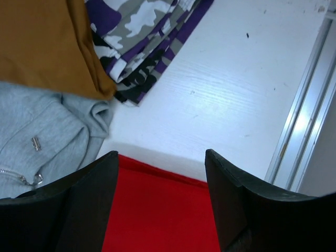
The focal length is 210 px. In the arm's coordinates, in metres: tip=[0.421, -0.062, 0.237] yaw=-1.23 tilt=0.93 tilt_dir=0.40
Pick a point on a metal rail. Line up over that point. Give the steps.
Metal rail: at (302, 116)
Spot straight below the gripper: (175, 145)
Error right in the picture ≈ 0.212 m
Error up in the picture ≈ 0.046 m
Picture right, in the arm's axes = (cos(yaw), sin(yaw)) = (cos(-1.23), sin(-1.23)) = (0.334, -0.942)
Picture up, in the arm's axes = (-sin(yaw), cos(yaw)) = (0.942, 0.334)
Move = error right × picture right + error up × picture up = 0.212 × (0.334, -0.942) + 0.046 × (0.942, 0.334) = (0.114, -0.184) m
Goal = tip + move = (0.421, -0.062) + (0.114, -0.184) = (0.535, -0.246) m
Distance to move = √(0.114² + (-0.184)²) = 0.216 m
Lined up to begin with (within 0.02 m)? 0.216 ≥ 0.02, so no
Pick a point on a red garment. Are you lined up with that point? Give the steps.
Red garment: at (158, 210)
Spot straight below the gripper: (175, 145)
Error right in the picture ≈ -0.025 m
Error up in the picture ≈ -0.097 m
Picture right, in the arm's axes = (cos(yaw), sin(yaw)) = (cos(-1.23), sin(-1.23)) = (0.334, -0.942)
Picture up, in the arm's axes = (-sin(yaw), cos(yaw)) = (0.942, 0.334)
Move = error right × picture right + error up × picture up = -0.025 × (0.334, -0.942) + (-0.097) × (0.942, 0.334) = (-0.100, -0.009) m
Goal = tip + move = (0.421, -0.062) + (-0.100, -0.009) = (0.321, -0.071) m
Distance to move = √((-0.100)² + (-0.009)²) = 0.100 m
Lined up (within 0.02 m)? 0.100 ≥ 0.02, so no
